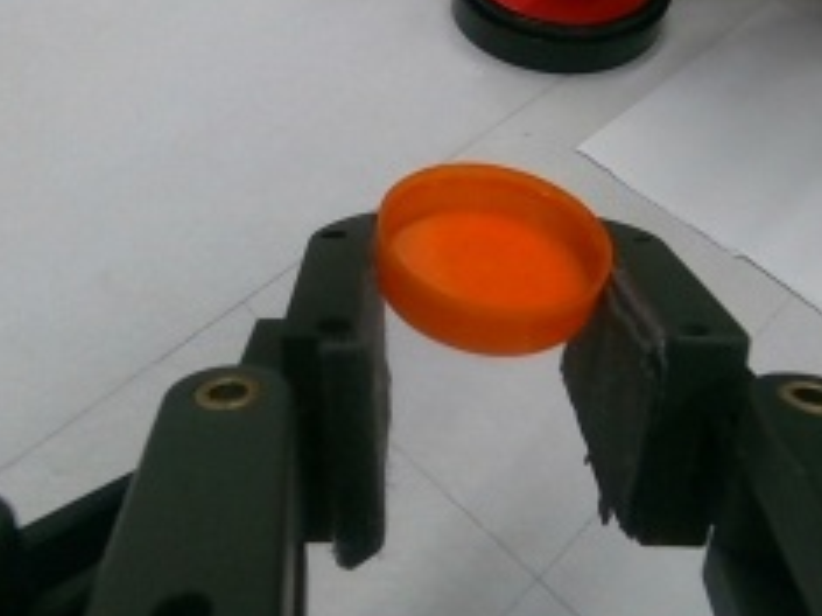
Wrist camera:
In the real world, how wide is the small orange cap?
about 32 mm
